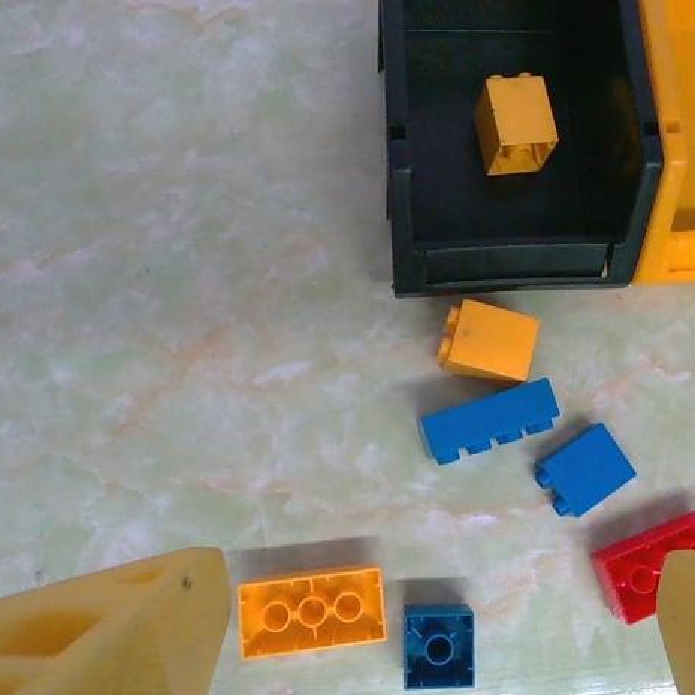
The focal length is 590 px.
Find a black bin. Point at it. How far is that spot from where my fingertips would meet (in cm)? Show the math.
Where the fingertips would meet: pixel (443, 542), depth: about 9.5 cm
Black bin: pixel (511, 262), depth: about 28.3 cm
Forward = object depth - fingertip depth = 28.3 - 9.5 = 18.8 cm
Right of the fingertips: about 3.5 cm
Down from the fingertips: about -7.6 cm
Straight-line distance = sqrt(forward^2 + right^2 + down^2) = sqrt(18.8^2 + 3.5^2 + (-7.6)^2) = 20.6 cm
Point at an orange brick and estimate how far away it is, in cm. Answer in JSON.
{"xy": [311, 615], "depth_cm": 26.6}
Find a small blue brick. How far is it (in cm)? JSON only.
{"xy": [438, 644], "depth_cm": 27.1}
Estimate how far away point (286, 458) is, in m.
0.29
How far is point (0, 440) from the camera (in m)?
0.28
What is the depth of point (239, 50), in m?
0.33
